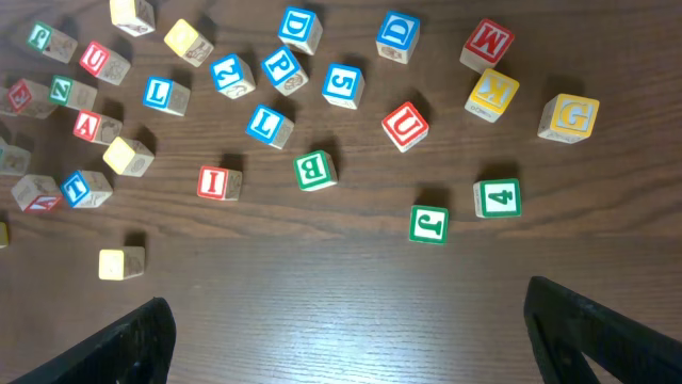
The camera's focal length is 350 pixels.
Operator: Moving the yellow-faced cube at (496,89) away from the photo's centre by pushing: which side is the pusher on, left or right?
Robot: left
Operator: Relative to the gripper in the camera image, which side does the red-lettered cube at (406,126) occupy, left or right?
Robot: right
